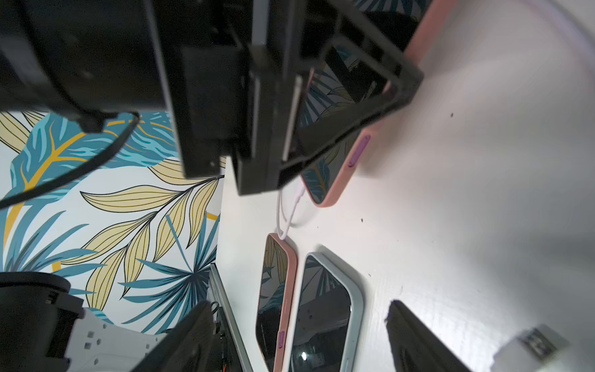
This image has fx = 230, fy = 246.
range to the surface at column 537, row 0: 9.5 cm
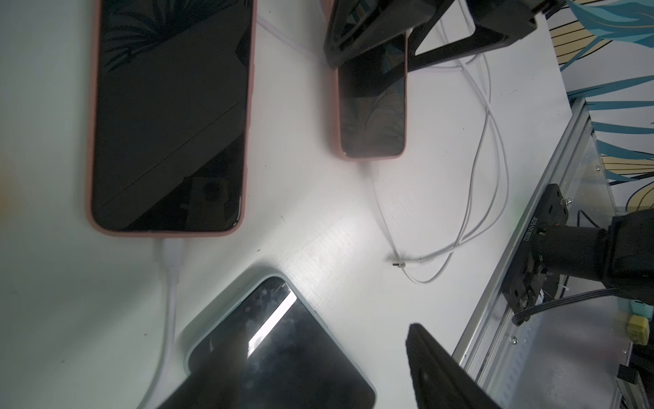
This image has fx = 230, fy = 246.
range to the surface at column 523, row 146: 32.7 cm
